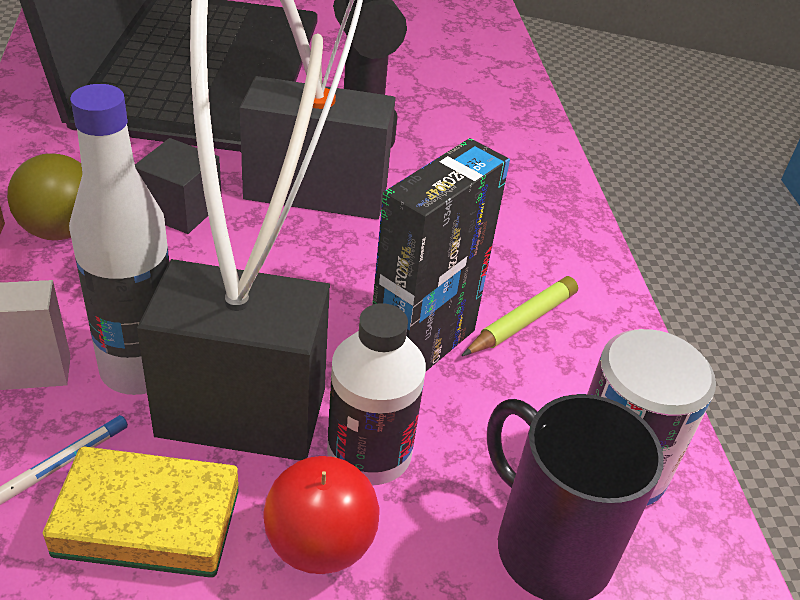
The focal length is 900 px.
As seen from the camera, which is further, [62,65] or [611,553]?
[62,65]

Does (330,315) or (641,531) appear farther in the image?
(330,315)

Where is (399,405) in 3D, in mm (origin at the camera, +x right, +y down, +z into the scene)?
(0, 67, 569)

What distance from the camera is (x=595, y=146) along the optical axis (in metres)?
2.537

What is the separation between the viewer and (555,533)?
52.4 centimetres

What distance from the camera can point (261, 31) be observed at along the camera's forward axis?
1060mm

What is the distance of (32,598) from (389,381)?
25.1cm

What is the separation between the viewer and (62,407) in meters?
0.647

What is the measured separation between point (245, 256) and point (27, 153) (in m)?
0.259

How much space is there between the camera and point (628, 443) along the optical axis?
0.555 meters

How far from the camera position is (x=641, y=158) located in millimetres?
2513

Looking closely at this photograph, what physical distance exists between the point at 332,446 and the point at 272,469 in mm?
46

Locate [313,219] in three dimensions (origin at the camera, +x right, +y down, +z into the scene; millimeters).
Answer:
(-80, -74, 830)

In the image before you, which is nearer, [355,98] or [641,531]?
[641,531]

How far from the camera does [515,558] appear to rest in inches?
22.31

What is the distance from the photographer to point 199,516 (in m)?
0.561

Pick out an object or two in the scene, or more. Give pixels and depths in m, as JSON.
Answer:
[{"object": "block", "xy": [176, 183], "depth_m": 0.764}, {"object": "sponge", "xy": [143, 512], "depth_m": 0.560}]

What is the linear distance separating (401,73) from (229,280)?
0.545 m
